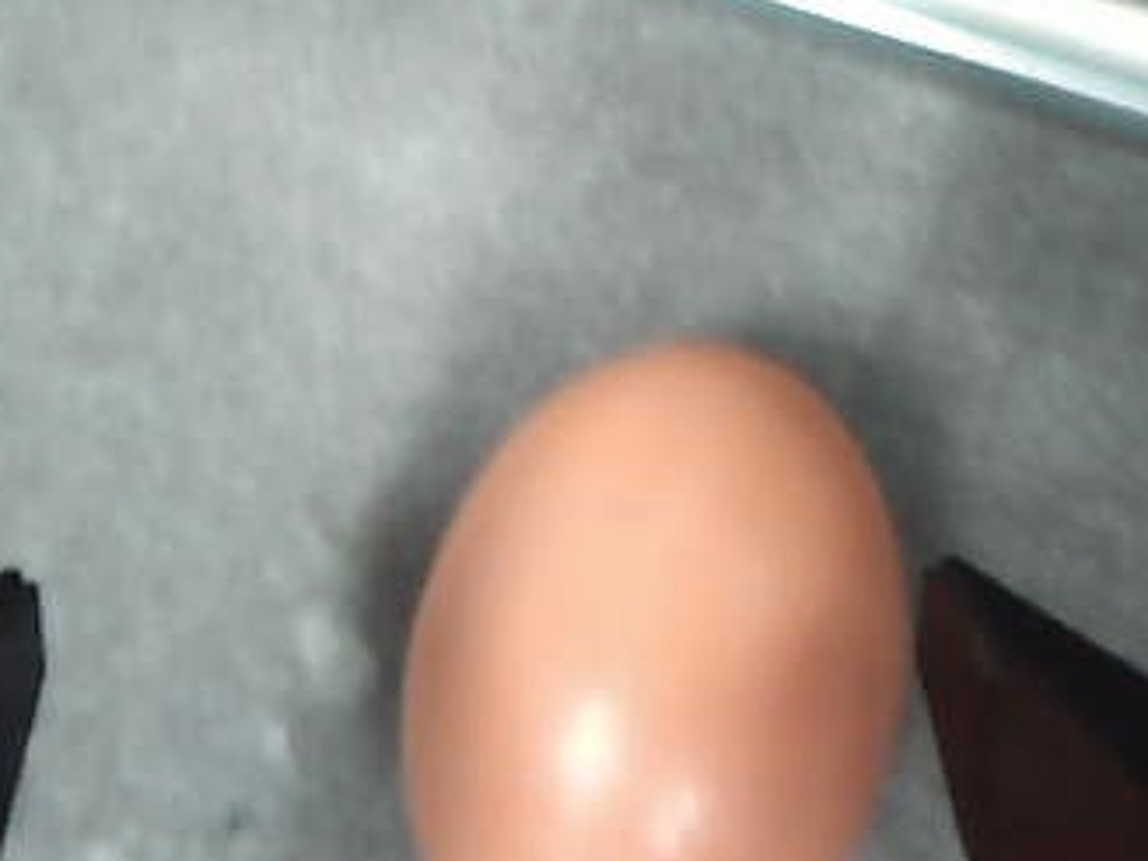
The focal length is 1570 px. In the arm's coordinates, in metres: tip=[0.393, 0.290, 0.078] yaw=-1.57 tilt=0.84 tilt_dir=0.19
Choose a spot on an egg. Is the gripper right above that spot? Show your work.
Egg: at (659, 670)
Where the gripper would land: (521, 648)
Gap right in the picture ≈ 0.012 m
Gap up in the picture ≈ -0.003 m
Picture right, in the arm's axes = (cos(yaw), sin(yaw)) = (cos(-1.57), sin(-1.57)) = (0.001, -1.000)
Picture up, in the arm's axes = (-sin(yaw), cos(yaw)) = (1.000, 0.001)
Move = gap right × picture right + gap up × picture up = 0.012 × (0.001, -1.000) + (-0.003) × (1.000, 0.001) = (-0.003, -0.012) m
Goal = tip + move = (0.393, 0.290) + (-0.003, -0.012) = (0.390, 0.278) m
Length of the move = √((-0.003)² + (-0.012)²) = 0.012 m
Lined up (within 0.02 m)? 0.012 < 0.02, so yes
